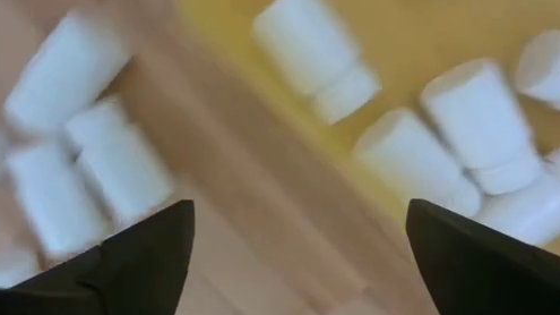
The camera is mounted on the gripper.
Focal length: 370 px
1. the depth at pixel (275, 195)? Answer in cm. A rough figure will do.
about 25 cm
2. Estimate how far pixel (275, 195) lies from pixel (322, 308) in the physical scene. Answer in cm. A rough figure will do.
about 10 cm
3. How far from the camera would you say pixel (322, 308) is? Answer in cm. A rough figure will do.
about 28 cm
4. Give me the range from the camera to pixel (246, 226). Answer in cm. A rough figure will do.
about 26 cm
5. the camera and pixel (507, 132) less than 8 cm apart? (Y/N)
N
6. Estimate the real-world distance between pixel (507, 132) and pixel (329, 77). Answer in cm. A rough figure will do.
about 10 cm
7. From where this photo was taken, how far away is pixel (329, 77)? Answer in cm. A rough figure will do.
about 19 cm
